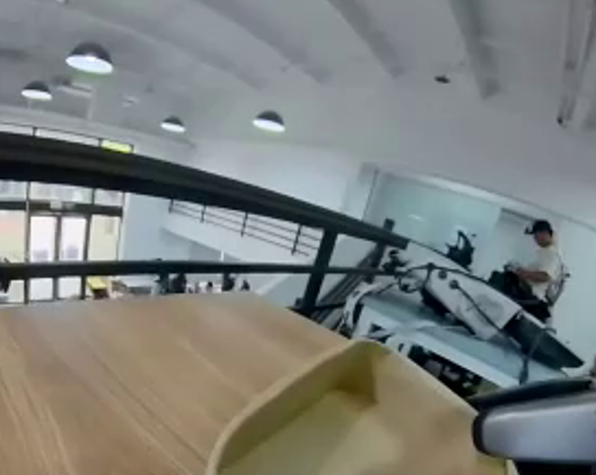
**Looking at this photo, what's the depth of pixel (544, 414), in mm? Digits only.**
129

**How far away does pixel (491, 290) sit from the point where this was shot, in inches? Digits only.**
44.7

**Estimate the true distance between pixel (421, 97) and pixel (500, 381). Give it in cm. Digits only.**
544.2

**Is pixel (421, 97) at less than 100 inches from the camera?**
No

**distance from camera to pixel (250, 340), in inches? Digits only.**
21.4

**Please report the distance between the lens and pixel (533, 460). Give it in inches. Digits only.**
5.0

